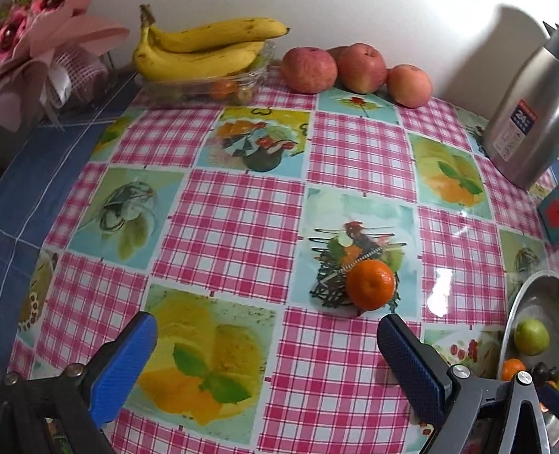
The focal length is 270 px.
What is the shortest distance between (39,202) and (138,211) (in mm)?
187

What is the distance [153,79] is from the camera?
11.01 inches

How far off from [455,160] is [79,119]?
597 mm

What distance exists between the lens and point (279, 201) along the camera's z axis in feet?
0.830

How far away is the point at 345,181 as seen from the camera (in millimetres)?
265

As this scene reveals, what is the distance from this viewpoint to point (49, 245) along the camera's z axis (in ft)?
0.732

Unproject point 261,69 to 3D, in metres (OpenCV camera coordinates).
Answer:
(-0.020, -0.198, 0.289)

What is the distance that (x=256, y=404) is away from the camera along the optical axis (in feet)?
0.549

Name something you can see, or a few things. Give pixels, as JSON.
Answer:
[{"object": "steel thermos jug", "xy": [541, 105]}, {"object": "pink bouquet", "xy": [37, 41]}]

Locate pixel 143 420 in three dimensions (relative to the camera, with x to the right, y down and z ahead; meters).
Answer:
(-0.110, 0.159, 0.152)

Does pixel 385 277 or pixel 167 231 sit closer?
pixel 385 277

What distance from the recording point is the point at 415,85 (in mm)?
302

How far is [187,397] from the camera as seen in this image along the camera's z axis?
16.7 cm

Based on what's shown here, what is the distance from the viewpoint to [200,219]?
0.798ft

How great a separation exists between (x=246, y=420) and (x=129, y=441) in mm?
108

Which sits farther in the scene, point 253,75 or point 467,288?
point 253,75

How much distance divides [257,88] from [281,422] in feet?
1.228

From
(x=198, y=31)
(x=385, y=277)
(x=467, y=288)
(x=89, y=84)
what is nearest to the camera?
(x=385, y=277)
